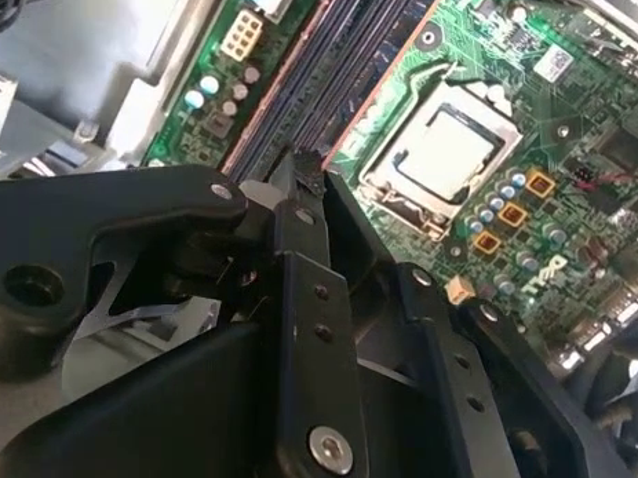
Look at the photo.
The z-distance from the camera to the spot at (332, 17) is 0.22 m.
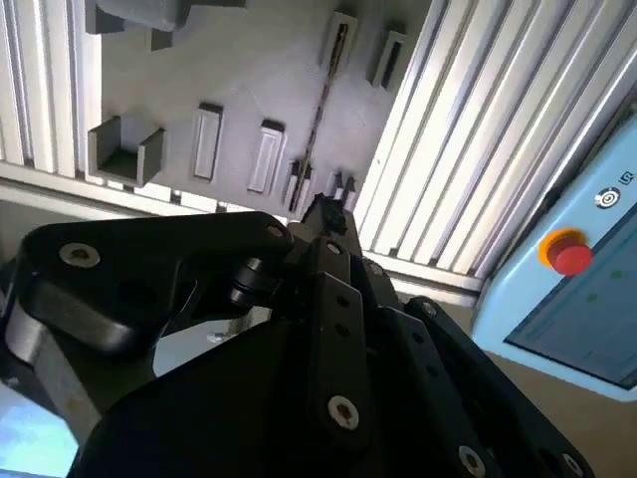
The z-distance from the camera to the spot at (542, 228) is 0.31 m.
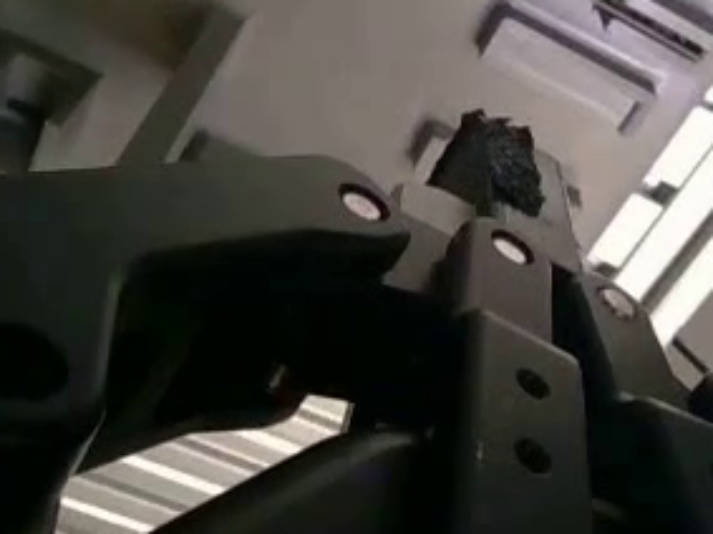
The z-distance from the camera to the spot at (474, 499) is 0.07 m.
